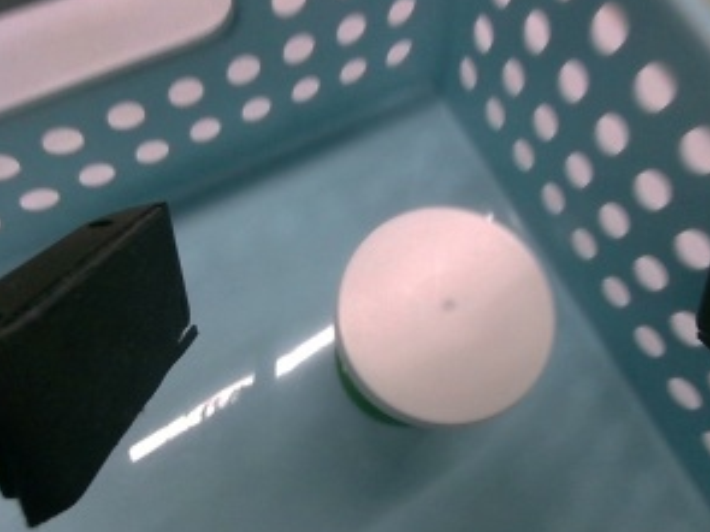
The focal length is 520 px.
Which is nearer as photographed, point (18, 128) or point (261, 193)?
point (18, 128)

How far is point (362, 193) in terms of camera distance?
0.162 meters

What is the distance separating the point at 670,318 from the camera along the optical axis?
11.6 centimetres

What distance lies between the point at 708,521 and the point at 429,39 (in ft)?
0.511

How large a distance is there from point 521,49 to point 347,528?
128 mm

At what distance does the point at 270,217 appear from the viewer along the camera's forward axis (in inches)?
6.28

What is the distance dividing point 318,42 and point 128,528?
0.131 meters

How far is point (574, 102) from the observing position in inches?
4.57

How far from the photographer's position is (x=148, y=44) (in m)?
0.120

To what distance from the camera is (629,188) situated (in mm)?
111

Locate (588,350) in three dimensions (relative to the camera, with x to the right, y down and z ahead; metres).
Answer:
(0.068, 0.025, 0.146)

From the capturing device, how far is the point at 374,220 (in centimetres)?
15.9

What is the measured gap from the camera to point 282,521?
0.134 meters

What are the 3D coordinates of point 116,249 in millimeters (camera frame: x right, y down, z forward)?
(-32, -2, 74)

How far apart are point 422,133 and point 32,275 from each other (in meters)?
0.125

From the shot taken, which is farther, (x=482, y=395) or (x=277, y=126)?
(x=277, y=126)

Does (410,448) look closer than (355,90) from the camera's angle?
Yes
